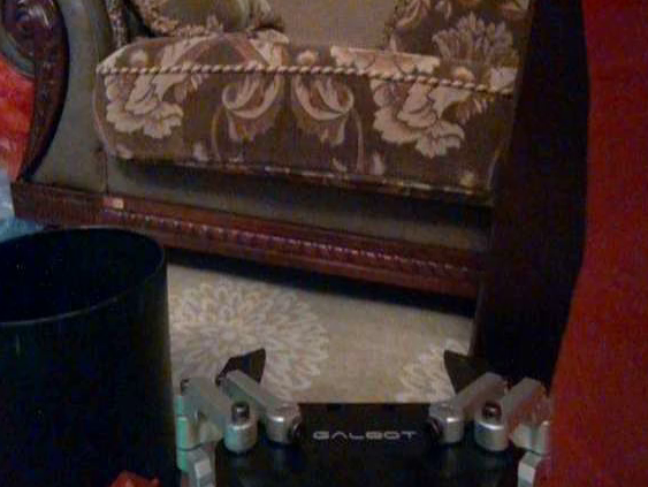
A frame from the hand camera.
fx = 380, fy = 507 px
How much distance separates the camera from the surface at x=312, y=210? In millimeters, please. Its depth is about 917mm.
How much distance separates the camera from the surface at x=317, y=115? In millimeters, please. Its depth is about 782mm.
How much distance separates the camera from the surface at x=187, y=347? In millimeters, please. Its depth is about 805mm.
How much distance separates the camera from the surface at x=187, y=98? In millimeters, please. Its depth is about 819mm.
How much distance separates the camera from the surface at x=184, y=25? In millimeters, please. Its depth is about 913mm.
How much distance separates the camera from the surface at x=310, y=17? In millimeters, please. Its depth is about 1578mm.
